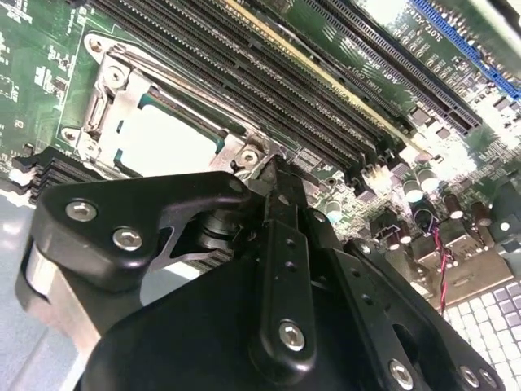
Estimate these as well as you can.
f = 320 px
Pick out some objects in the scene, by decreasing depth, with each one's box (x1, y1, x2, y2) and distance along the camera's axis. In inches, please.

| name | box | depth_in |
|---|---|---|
| red and black wire | [432, 226, 453, 316] | 6.9 |
| green computer motherboard | [0, 0, 521, 237] | 5.8 |

